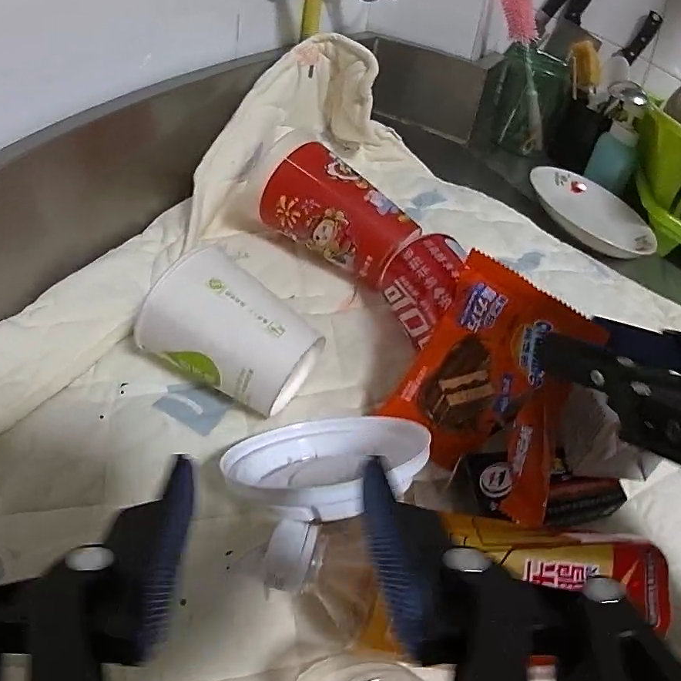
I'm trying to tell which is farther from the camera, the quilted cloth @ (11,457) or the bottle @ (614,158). the bottle
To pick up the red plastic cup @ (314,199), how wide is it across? roughly 6.6 centimetres
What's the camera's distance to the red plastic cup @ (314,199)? roughly 31.5 centimetres
